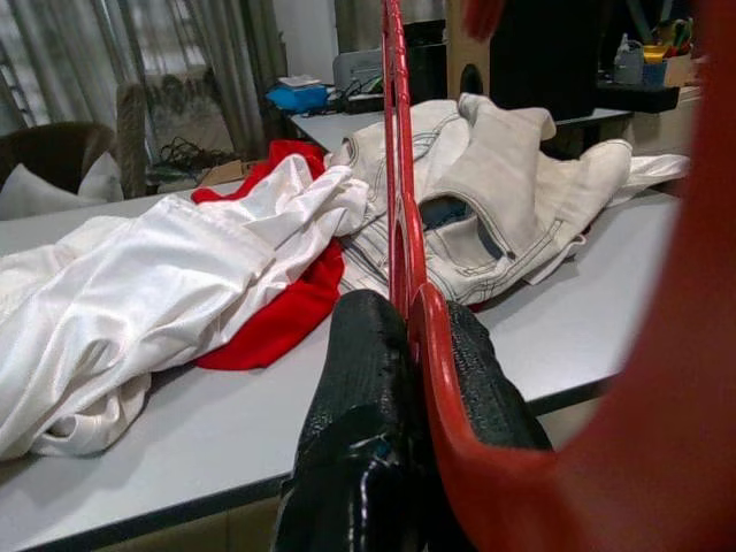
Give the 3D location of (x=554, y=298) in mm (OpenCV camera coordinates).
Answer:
(157, 22, 390)

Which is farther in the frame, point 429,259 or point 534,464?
point 429,259

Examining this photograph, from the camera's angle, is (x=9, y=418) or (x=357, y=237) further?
(x=357, y=237)

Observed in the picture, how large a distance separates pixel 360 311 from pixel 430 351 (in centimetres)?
1.7

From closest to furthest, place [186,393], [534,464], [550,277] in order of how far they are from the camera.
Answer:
1. [534,464]
2. [186,393]
3. [550,277]

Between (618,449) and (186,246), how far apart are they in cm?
35.6

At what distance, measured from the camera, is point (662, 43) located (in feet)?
3.467

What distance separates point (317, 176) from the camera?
51.2 centimetres

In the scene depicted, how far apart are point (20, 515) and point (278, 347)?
175mm

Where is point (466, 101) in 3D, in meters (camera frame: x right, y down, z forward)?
(0.117, -0.206, 0.557)

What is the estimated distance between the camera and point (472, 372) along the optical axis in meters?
0.067

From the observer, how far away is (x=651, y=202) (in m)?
0.555

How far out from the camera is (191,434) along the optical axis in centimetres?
29.4

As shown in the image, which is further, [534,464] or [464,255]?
[464,255]

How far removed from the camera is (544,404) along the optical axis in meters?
0.297

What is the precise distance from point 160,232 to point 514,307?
0.292 meters

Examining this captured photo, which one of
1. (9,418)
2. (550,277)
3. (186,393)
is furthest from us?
(550,277)

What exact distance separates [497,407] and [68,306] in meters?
0.329

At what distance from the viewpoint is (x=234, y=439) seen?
28.6 centimetres

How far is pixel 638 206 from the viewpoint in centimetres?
54.6

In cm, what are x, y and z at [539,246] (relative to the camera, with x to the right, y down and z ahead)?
(14.4, -2.2, 39.0)

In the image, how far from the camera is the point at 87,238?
0.546m

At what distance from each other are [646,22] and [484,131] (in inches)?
34.97
